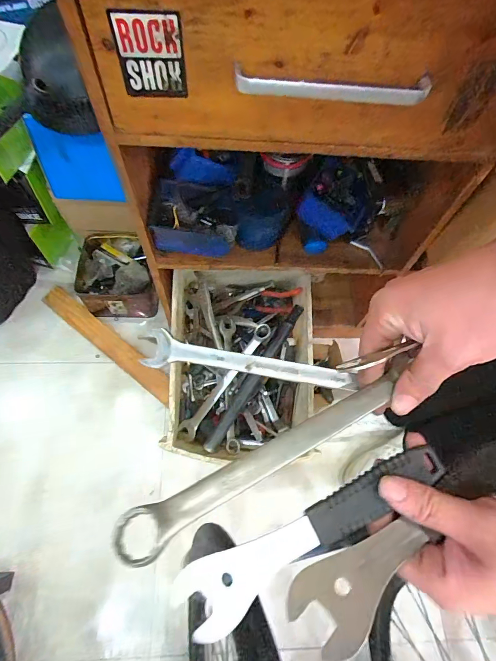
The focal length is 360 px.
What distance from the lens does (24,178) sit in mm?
783

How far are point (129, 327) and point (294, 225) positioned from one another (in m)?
0.545

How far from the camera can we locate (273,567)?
0.230 metres

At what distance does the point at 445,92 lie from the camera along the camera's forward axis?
0.386 meters

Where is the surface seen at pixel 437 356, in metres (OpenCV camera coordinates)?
(0.115, 0.016, 0.218)

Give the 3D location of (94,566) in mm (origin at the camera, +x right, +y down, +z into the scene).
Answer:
(-317, 487, 741)

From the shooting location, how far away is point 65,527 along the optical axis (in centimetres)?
78.4

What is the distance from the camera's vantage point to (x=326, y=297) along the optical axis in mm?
941

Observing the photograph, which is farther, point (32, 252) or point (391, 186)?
point (32, 252)

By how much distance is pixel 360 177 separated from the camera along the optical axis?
628mm

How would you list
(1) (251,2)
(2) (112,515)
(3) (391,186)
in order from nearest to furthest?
(1) (251,2), (3) (391,186), (2) (112,515)

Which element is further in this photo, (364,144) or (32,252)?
(32,252)

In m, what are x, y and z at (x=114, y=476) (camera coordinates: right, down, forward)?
(-0.311, 0.340, 0.834)

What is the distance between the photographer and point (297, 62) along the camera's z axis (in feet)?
1.171

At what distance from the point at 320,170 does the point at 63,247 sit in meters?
0.739

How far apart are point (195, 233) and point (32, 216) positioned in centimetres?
50.8

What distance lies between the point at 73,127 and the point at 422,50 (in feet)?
1.842

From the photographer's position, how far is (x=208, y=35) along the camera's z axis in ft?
1.091

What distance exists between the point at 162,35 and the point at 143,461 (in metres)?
0.795

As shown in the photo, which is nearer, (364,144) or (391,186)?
(364,144)

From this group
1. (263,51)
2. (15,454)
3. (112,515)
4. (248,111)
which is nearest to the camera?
(263,51)

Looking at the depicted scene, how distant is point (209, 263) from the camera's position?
669 millimetres

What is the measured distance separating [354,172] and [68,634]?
1.032 meters
